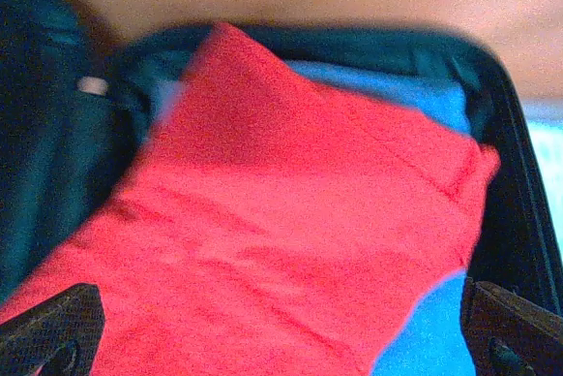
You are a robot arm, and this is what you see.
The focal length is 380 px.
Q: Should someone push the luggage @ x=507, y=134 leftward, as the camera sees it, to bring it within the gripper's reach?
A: yes
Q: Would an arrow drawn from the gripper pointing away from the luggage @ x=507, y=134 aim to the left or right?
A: left
